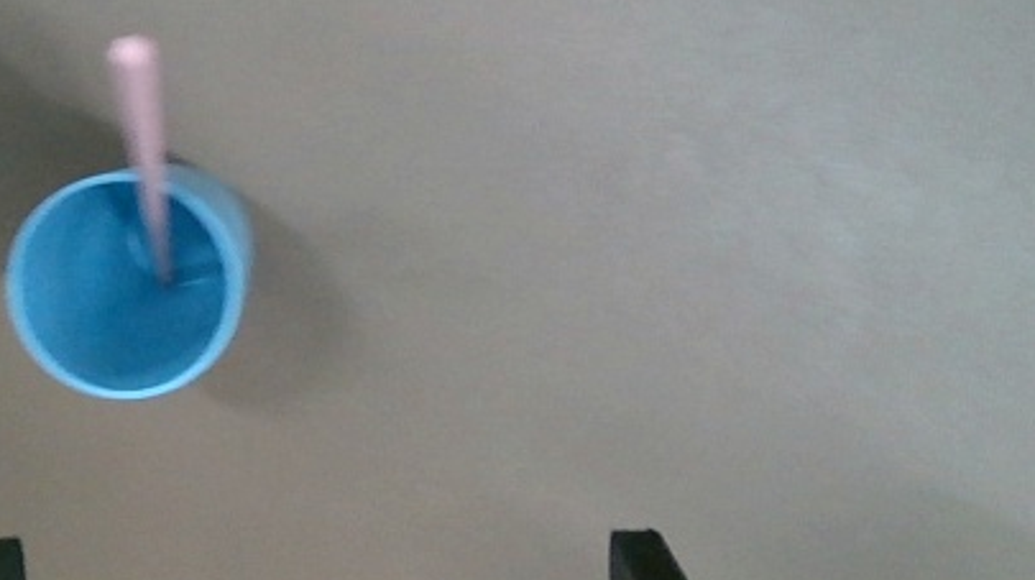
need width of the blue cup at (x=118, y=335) 81 mm
